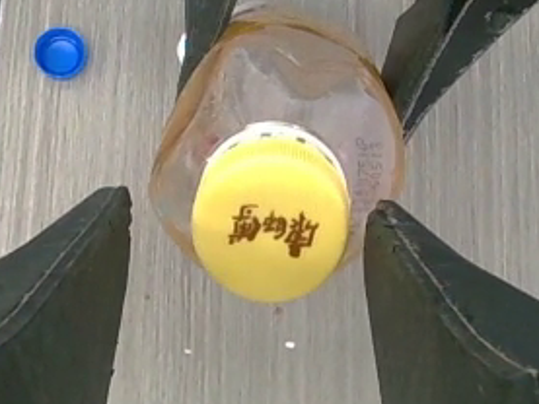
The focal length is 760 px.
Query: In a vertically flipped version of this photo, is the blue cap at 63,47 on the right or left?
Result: Left
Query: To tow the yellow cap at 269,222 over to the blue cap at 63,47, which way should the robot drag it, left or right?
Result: Left
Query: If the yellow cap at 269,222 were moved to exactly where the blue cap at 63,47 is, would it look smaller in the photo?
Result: Yes
